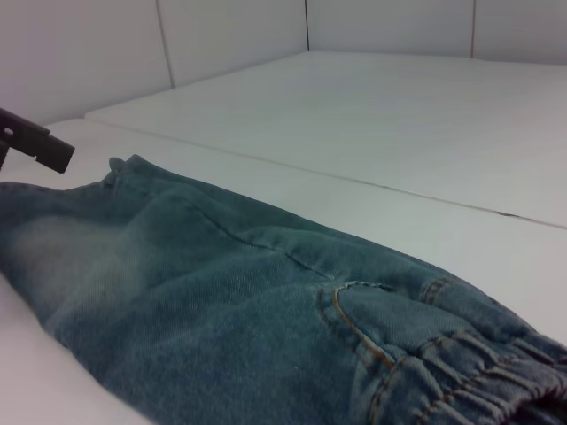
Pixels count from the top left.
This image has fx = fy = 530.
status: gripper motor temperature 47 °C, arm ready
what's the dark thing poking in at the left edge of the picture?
it looks like part of the gripper, probably one of its fingers.

Determine the distance from the point at (221, 301) to the point at (104, 127). Use inches. A rough figure will do. Just the number.
22

depth from camera for the point at (402, 192)
Use inches. A rough figure will do. Just the number.
19

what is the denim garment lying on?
it's lying on a plain white surface.

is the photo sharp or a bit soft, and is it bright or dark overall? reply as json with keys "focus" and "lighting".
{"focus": "a bit soft", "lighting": "bright"}

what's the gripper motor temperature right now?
47 °C

For the point at (415, 32) and the point at (277, 305), which is farther from the camera?
point at (415, 32)

i need the depth for the point at (221, 301)
Use inches. A rough figure will do. Just the number.
12

